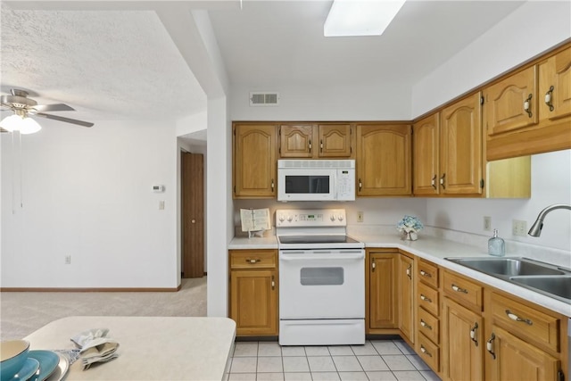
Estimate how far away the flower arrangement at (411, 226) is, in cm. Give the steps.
Opposite edges: (410, 214), (410, 240)
Real span: about 24.7 cm
Span in pixels = 240 - 214 = 26 px
Focal length: about 290 px
Distance from the camera = focal length * real span / span in pixels = 290 * 24.7 / 26 = 275.5 cm
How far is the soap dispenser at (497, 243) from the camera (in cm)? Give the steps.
Opposite edges: (496, 229), (496, 256)
Real span: about 18.7 cm
Span in pixels = 256 - 229 = 27 px
Distance from the camera = focal length * real span / span in pixels = 290 * 18.7 / 27 = 200.9 cm
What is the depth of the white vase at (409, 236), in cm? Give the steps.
Opposite edges: (401, 236), (418, 236)
Real span: about 16.3 cm
Span in pixels = 418 - 401 = 17 px
Distance from the camera = focal length * real span / span in pixels = 290 * 16.3 / 17 = 278.1 cm
